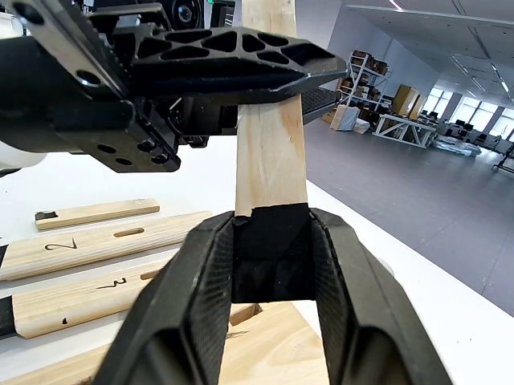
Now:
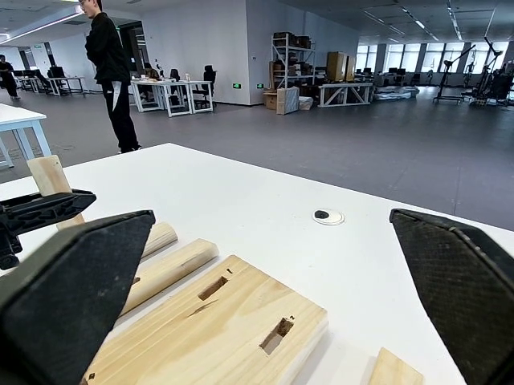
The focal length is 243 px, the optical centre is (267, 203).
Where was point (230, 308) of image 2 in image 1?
[260, 349]
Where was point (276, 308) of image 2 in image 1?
[312, 370]
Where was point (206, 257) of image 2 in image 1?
hidden
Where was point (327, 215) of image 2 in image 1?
hidden
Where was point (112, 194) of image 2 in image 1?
hidden
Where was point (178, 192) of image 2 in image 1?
[225, 182]
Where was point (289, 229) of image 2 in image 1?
hidden
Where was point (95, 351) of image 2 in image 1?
on the gripper
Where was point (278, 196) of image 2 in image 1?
hidden
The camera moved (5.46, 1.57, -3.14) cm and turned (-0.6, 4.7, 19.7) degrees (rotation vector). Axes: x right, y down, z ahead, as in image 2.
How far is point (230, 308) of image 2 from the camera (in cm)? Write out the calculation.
Match in image 1: (260, 349)
Lens distortion: small
With the camera's turn undone = (260, 349) rotated by (0.6, -4.7, -19.7) degrees = (289, 342)
Disparity in x = 289 - 230 = 59 px
Pixels from centre = 289 - 267 = 22 px
Depth = (focal length * move right - pixels from centre * move ahead) / disparity = (243 * 5.46 - 22 * (-3.14)) / 59 = (1326.78 - (-69.08)) / 59 = 1395.86 / 59 = 23.7 cm
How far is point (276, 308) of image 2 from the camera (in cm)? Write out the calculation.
Match in image 1: (312, 370)
Lens distortion: small
With the camera's turn undone = (312, 370) rotated by (0.6, -4.7, -19.7) degrees = (343, 342)
Disparity in x = 343 - 276 = 67 px
Pixels from centre = 343 - 267 = 76 px
Depth = (focal length * move right - pixels from centre * move ahead) / disparity = (243 * 5.46 - 76 * (-3.14)) / 67 = (1326.78 - (-238.64)) / 67 = 1565.42 / 67 = 23.4 cm
